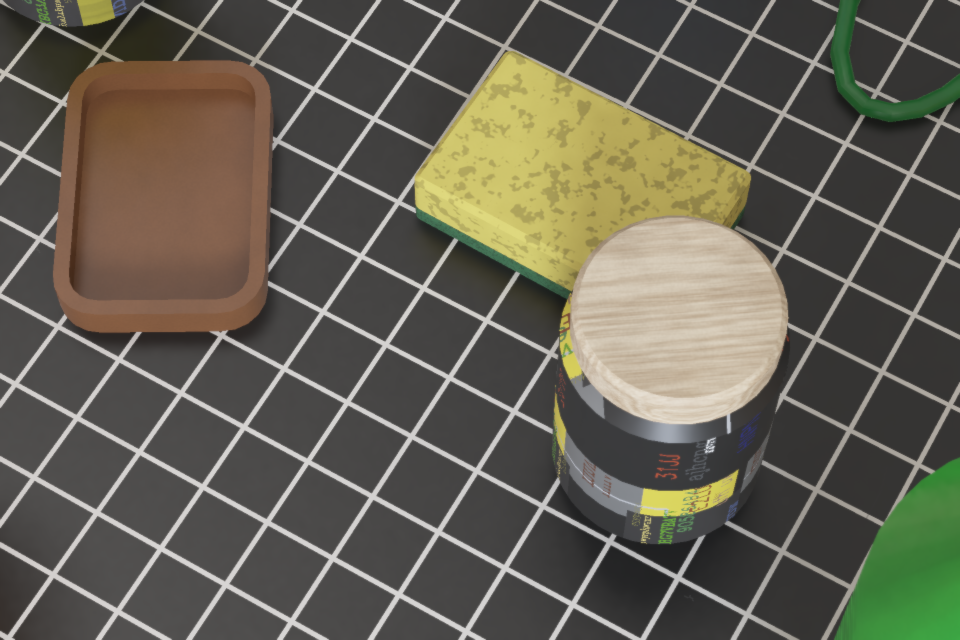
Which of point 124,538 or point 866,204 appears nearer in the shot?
point 124,538

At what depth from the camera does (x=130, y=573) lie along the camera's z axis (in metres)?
0.746

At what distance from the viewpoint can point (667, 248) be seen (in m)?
0.682

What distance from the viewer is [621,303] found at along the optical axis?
674 mm

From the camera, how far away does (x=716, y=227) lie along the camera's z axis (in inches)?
26.99

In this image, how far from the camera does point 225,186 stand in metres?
0.807

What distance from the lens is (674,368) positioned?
0.665 metres

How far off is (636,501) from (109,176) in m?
0.222

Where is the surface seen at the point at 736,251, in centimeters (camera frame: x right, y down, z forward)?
(7.4, -2.0, 68.2)

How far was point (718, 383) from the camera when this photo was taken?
66.3cm

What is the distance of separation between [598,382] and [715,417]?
0.113 feet

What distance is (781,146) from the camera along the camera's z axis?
2.685 feet

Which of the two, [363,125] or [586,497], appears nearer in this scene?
[586,497]

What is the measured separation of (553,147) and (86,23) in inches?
6.88

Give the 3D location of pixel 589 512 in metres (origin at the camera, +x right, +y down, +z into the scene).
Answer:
(0.034, 0.060, 0.743)

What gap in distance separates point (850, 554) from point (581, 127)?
0.167 meters

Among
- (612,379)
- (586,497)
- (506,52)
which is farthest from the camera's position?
(506,52)
